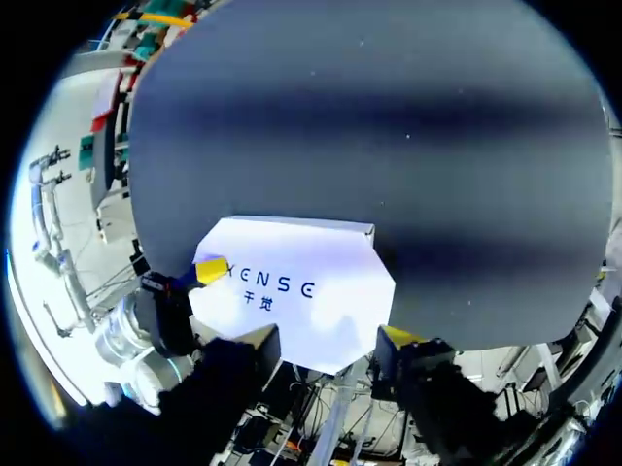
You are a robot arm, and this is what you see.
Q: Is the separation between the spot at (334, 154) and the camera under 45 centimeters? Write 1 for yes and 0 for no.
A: 1
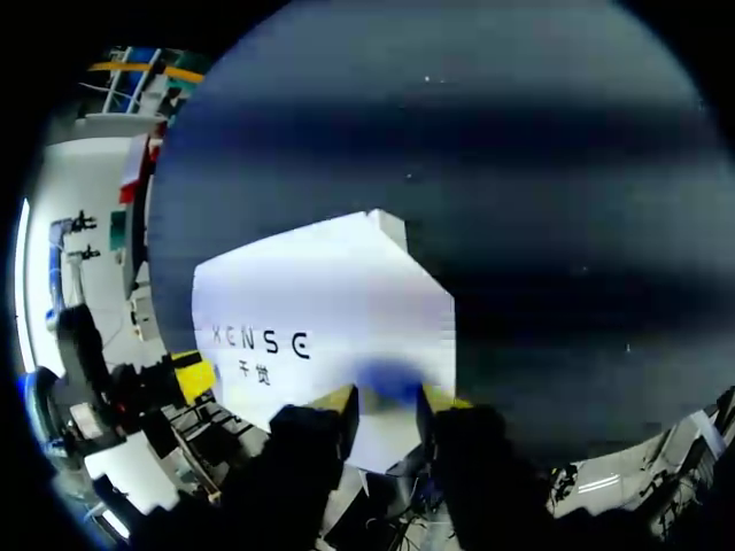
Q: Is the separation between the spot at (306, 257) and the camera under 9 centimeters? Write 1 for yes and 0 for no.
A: 0
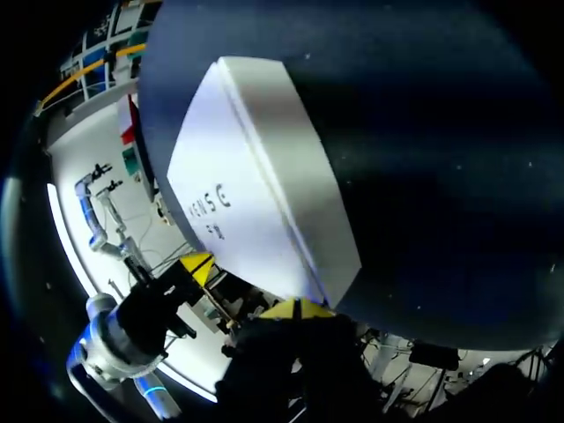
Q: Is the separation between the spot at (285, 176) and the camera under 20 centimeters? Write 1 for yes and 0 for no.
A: 1
